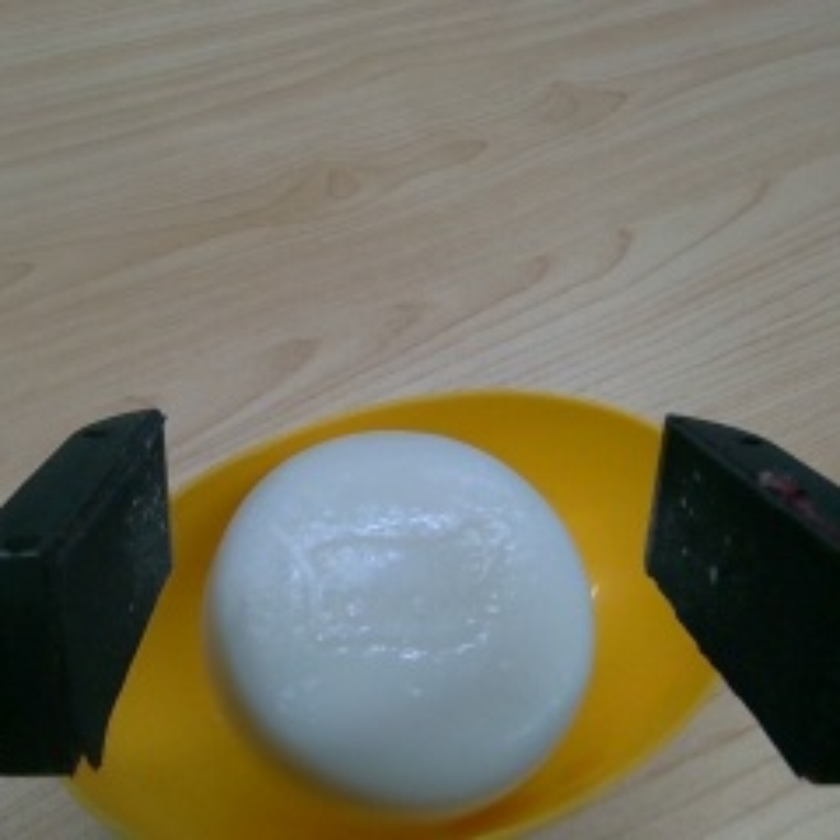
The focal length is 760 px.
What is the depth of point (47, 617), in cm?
6.9
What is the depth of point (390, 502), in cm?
12.9
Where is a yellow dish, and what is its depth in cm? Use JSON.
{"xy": [190, 782], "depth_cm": 12.7}
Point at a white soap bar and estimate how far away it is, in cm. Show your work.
Location: (400, 600)
Endpoints: (227, 529), (575, 703)
Span in the image = sqrt((575 - 227)^2 + (703 - 529)^2) = 389 px
Real span: about 6.1 cm
Distance = focal length * real span / span in the image = 760 * 6.1 / 389 = 11.9 cm
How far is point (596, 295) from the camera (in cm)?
24.1
